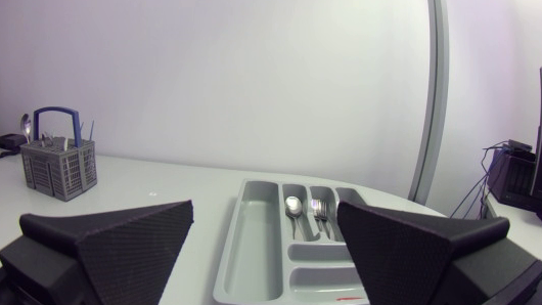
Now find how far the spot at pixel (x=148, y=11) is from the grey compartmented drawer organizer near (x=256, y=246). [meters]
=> About 0.846 m.
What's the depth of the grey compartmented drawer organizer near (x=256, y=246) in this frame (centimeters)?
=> Roughly 38.7 cm from the viewpoint.
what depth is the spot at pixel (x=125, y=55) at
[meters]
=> It's 0.687 m away.
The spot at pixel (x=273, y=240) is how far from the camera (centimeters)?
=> Its depth is about 41.0 cm.
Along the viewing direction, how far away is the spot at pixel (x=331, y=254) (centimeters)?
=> Approximately 33.6 cm.
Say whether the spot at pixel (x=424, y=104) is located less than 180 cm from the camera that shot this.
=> yes
